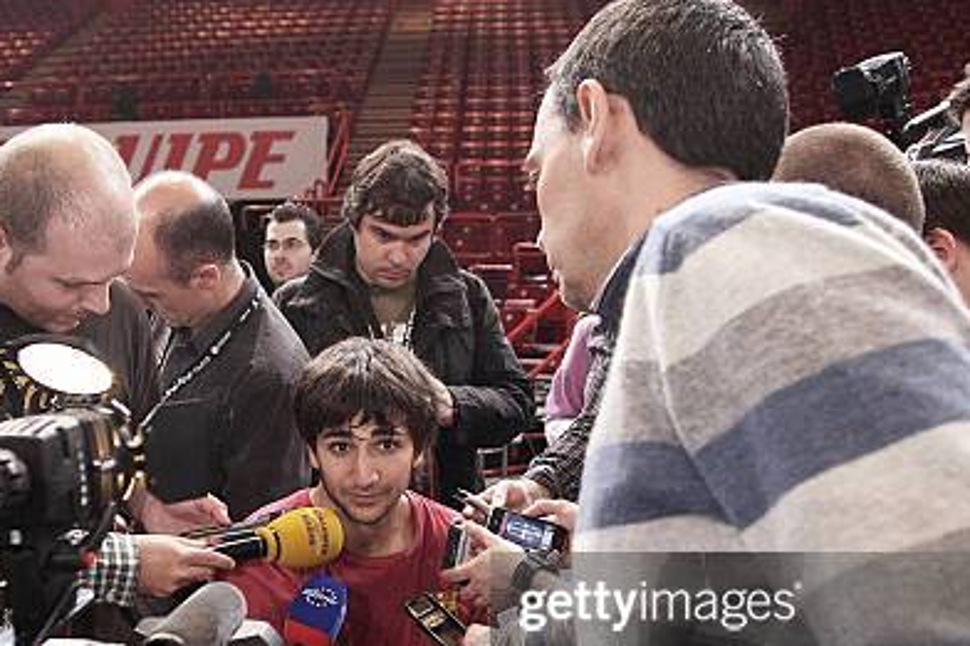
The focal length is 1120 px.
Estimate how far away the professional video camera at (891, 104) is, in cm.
292.6
